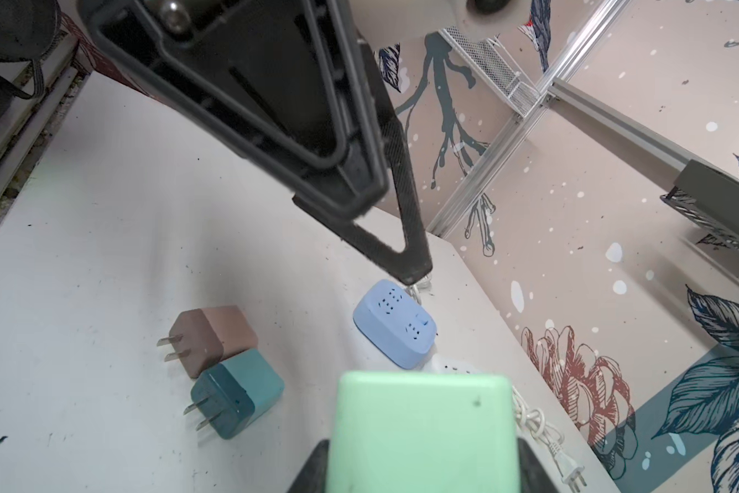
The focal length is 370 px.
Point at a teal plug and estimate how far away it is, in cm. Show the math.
Position in the image: (237, 389)
Edge pixels: (210, 368), (252, 421)
Span in the image = sqrt((252 - 210)**2 + (421 - 368)**2) = 68 px
Physical span ~ 4.3 cm
Distance from the camera = focal length * physical span / span in the image = 370 * 4.3 / 68 = 23.4 cm
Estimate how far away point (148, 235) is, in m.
0.333
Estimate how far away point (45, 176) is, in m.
0.307
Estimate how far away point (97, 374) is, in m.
0.228
